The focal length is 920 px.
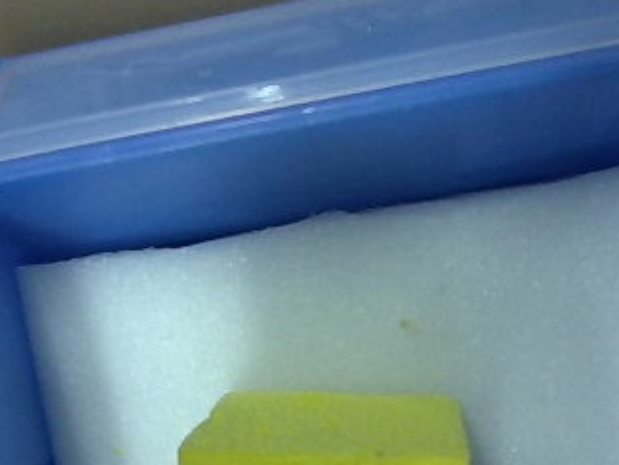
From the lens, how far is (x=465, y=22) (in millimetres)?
203

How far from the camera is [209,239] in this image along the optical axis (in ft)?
0.797

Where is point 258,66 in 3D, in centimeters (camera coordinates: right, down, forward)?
(-1.1, -3.6, 20.7)

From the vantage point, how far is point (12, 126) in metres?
0.211

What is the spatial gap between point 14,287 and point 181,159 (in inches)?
2.59

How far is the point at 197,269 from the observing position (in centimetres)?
23.7

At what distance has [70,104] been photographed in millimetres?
213

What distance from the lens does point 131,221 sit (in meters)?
0.230

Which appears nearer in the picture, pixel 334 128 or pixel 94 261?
pixel 334 128

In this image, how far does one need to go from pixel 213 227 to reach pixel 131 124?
0.043m

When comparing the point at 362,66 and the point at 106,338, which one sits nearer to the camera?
the point at 362,66

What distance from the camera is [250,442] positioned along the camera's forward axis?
0.652 ft

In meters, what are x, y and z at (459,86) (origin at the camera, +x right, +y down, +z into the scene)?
(0.031, -0.030, 0.193)

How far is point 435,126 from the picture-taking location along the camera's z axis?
0.667 ft

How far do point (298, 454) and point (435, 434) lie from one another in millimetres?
32

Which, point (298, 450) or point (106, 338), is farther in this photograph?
point (106, 338)

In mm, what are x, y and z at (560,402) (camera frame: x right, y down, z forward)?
(63, 42, 224)

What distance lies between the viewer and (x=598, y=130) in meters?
0.212

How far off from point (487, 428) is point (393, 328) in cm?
3.4

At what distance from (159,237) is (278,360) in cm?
4.4

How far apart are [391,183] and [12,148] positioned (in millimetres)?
88
